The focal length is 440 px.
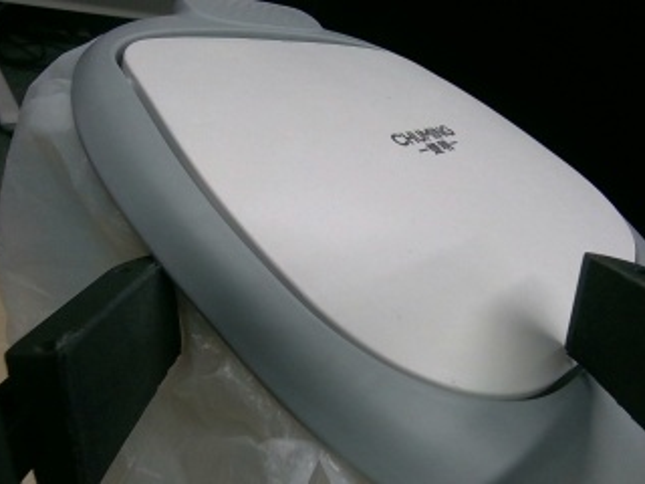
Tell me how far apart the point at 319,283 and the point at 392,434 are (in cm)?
3.0

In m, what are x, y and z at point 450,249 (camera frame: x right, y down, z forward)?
(0.033, 0.002, 0.112)

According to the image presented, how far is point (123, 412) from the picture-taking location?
0.073 metres

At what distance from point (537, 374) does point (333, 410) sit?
0.148ft

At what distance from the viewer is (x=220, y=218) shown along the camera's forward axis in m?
0.092

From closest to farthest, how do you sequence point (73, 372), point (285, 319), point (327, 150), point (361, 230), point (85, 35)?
point (73, 372), point (285, 319), point (361, 230), point (327, 150), point (85, 35)

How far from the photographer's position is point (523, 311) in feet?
0.331

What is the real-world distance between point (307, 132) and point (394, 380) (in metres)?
0.087

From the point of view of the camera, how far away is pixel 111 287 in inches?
2.98

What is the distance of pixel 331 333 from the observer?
81mm

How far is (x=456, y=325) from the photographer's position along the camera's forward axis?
9.1cm

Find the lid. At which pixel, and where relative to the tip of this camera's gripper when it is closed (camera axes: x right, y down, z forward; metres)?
[351,202], offset (-0.005, -0.018, -0.001)

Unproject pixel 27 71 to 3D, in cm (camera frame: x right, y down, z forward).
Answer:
(-112.0, -64.7, 168.3)

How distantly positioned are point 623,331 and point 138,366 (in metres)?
0.089

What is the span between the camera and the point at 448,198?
5.46 inches

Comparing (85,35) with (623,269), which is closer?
(623,269)

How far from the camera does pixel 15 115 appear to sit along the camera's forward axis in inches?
56.47

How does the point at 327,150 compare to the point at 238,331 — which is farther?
the point at 327,150
